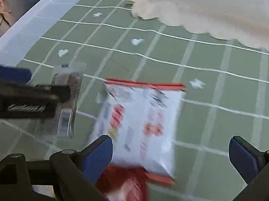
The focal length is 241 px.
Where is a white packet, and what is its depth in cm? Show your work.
Position in the image: (141, 123)
Endpoints: (95, 122), (175, 133)
Apparent size = √((175 - 95)² + (133 - 122)²) = 81 px
Actual size ≈ 7.8 cm
Depth = focal length × actual size / apparent size = 241 × 7.8 / 81 = 23.2 cm
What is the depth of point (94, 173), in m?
0.10
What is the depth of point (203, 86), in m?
0.27
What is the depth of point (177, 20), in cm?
34.4
